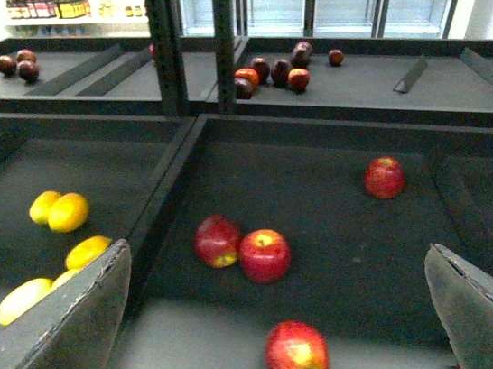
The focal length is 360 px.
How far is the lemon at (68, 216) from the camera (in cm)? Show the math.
Actual size ≈ 7.7 cm
Edge pixels: (68, 193), (68, 231)
Size in pixels = 231 − 193 = 38 px
Distance from the camera = focal length × actual size / size in pixels = 360 × 7.7 / 38 = 72.9 cm
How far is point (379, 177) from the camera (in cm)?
75.9
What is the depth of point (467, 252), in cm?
63.6
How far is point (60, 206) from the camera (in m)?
0.702
